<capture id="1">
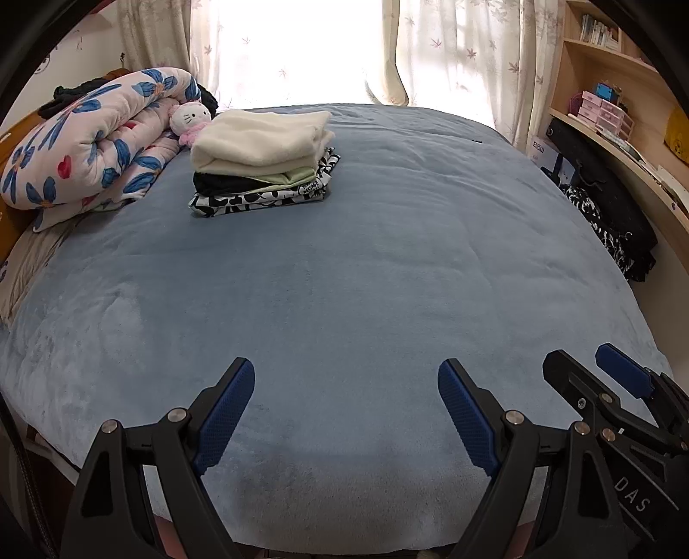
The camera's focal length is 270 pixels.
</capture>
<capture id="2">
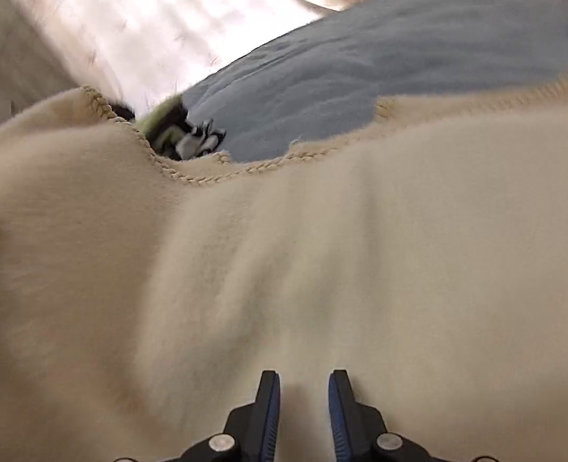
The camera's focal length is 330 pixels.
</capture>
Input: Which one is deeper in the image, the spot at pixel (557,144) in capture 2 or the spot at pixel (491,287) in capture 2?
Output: the spot at pixel (557,144) in capture 2
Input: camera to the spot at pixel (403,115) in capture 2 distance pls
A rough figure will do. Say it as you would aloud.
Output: twenty-four centimetres
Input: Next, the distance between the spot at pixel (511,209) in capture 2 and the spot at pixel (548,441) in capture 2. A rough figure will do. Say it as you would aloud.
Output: eleven centimetres
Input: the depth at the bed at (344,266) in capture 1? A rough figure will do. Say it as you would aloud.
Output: thirty-eight centimetres
